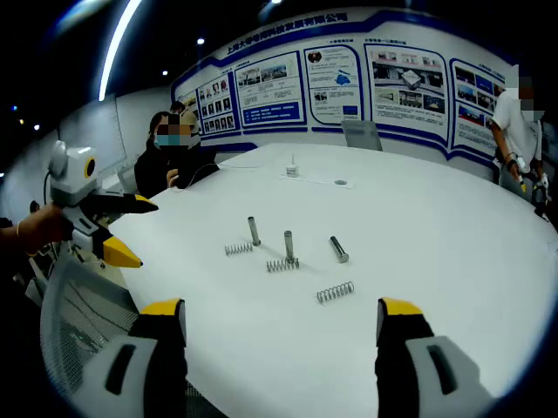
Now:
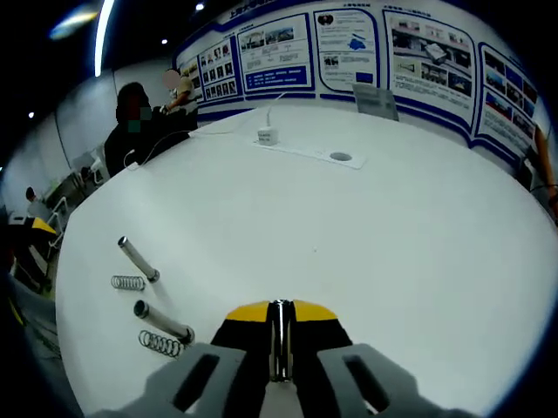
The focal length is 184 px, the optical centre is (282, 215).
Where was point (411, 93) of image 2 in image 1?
[392, 120]
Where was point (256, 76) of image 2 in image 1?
[253, 111]
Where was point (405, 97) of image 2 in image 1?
[386, 123]
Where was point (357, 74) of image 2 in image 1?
[344, 107]
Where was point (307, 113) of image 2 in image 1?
[309, 150]
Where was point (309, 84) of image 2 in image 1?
[301, 119]
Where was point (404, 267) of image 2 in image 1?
[379, 226]
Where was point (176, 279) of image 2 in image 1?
[274, 241]
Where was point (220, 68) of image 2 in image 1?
[218, 103]
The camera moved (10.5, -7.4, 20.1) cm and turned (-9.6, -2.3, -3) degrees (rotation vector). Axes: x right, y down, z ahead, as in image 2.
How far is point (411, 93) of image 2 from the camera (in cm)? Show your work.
In image 1: (392, 120)
Lens distortion: too large to triangulate
Depth ≈ 114.0 cm
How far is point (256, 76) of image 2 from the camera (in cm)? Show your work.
In image 1: (253, 111)
Lens distortion: too large to triangulate
Depth ≈ 205.3 cm
